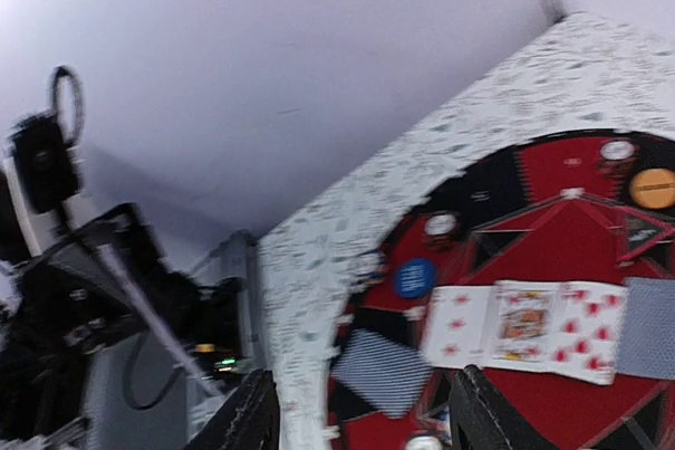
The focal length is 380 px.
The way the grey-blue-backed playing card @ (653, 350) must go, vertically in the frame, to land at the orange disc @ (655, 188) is up.
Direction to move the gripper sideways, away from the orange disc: left.
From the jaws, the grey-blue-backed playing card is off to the right as seen in the photo.
